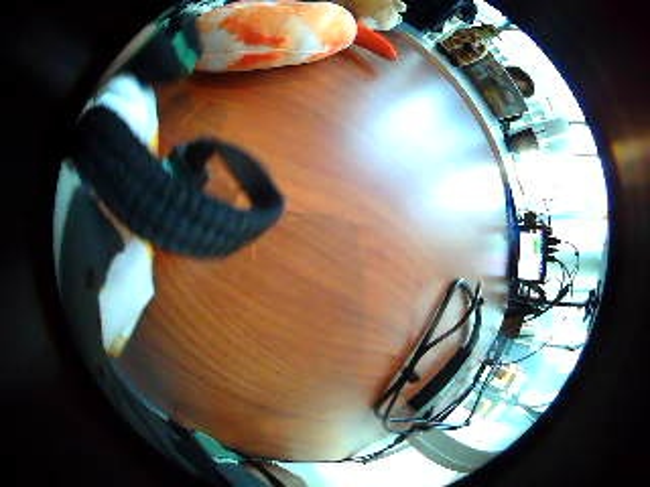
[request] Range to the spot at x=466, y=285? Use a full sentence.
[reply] From the lens, the spot at x=466, y=285 is about 0.315 metres away.
